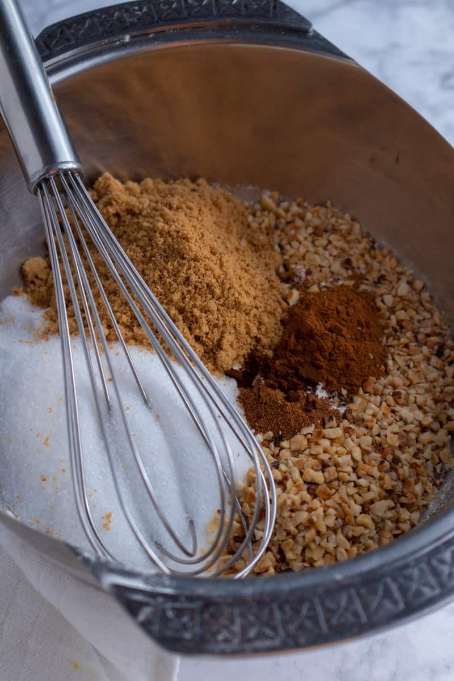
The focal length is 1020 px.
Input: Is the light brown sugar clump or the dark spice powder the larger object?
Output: The light brown sugar clump.
